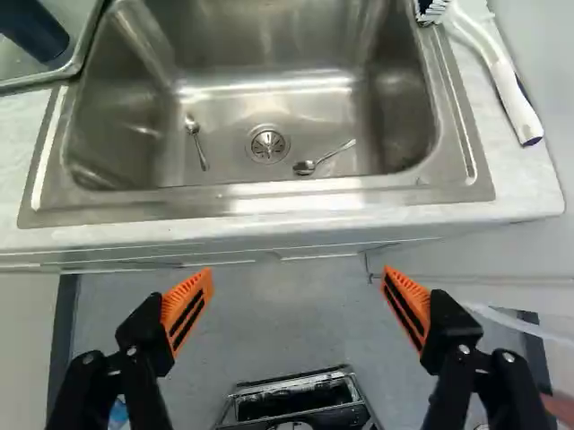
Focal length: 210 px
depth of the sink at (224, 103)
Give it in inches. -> Roughly 21.2 in from the viewpoint.
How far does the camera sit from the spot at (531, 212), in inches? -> 10.4 in, roughly.
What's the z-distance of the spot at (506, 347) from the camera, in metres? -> It's roughly 1.010 m from the lens.
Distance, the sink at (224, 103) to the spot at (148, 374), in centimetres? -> Around 58.9 cm, point to point.
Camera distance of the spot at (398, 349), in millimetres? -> Roughly 988 mm.
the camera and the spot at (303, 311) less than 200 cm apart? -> yes
